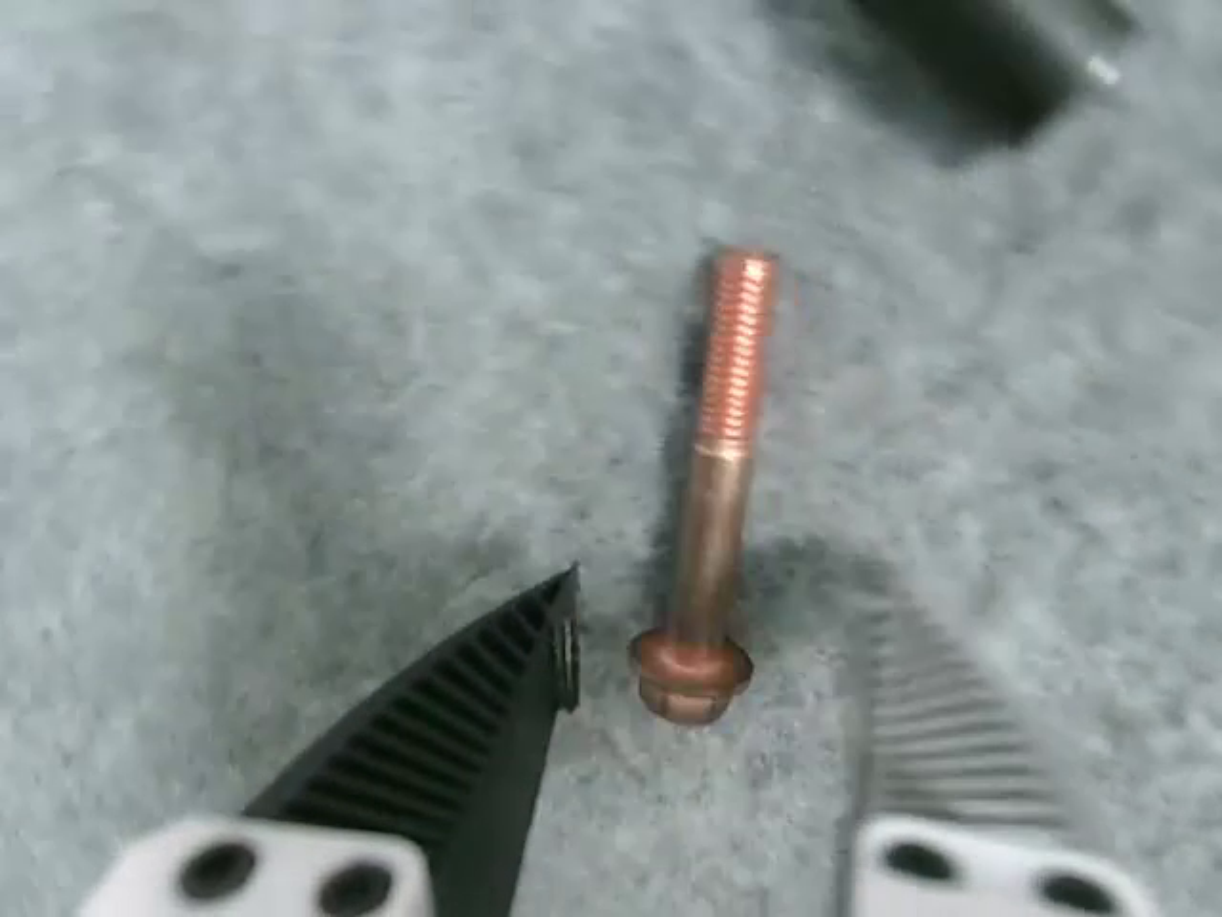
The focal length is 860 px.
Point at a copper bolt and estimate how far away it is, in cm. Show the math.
Pixel: (711, 490)
Edge pixels: (687, 723), (716, 258)
Size in the image = sqrt((716 - 687)^2 + (723 - 258)^2) = 466 px
Physical size: about 7.6 cm
Distance = focal length * physical size / size in the image = 860 * 7.6 / 466 = 14.0 cm
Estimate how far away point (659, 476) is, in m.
0.14
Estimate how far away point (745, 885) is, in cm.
16.1
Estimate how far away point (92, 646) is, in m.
0.20
